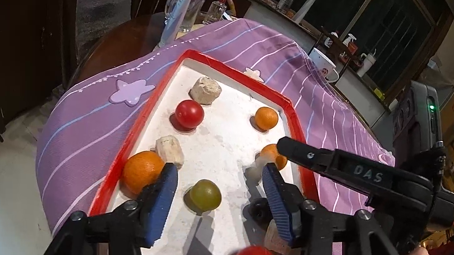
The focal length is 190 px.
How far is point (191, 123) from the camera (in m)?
0.20
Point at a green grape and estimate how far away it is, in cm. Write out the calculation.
Position in the image: (204, 195)
Endpoints: (195, 206), (216, 185)
Size in the image = √((216 - 195)² + (206 - 185)²) = 30 px
Actual size ≈ 2.4 cm
Distance = focal length · actual size / size in the image = 190 · 2.4 / 30 = 15.2 cm
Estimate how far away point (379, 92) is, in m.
1.47
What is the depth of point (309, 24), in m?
1.47
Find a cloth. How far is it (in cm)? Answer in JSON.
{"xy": [89, 124], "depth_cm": 18.2}
